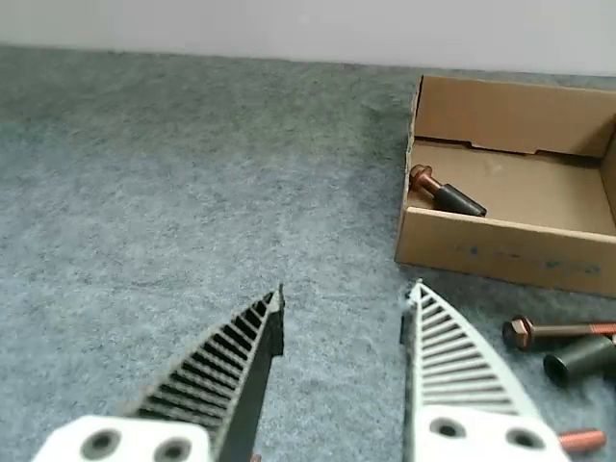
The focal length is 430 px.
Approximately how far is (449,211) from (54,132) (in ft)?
1.131

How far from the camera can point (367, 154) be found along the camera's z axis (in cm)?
36.5

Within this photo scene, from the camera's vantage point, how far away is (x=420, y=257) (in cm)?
28.3

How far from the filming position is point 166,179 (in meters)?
0.348

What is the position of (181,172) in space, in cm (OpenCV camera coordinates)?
(-10.3, -4.7, 35.3)

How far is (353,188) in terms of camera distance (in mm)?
339

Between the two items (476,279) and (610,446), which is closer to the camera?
(610,446)

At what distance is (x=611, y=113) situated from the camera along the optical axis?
1.071 ft

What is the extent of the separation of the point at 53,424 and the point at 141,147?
0.744ft

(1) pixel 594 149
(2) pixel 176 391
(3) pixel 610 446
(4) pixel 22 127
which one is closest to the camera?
(2) pixel 176 391

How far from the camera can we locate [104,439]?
73mm

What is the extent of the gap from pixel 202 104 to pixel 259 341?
1.164 ft

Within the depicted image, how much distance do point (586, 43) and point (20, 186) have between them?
1.735 feet

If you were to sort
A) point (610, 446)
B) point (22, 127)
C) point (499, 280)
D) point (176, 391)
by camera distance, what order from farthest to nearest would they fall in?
1. point (22, 127)
2. point (499, 280)
3. point (610, 446)
4. point (176, 391)

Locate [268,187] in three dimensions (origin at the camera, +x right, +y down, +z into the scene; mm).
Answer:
(-32, -34, 341)

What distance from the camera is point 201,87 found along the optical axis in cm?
43.3

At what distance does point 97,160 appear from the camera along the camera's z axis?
1.196 feet

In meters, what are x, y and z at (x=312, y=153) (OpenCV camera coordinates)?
(0.004, -0.065, 0.367)

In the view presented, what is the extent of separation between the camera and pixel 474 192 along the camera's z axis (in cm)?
33.1

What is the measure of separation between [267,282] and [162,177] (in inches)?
5.35

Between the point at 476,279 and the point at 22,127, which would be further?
the point at 22,127

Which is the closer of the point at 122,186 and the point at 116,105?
the point at 122,186

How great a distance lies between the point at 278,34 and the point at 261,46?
0.95 inches
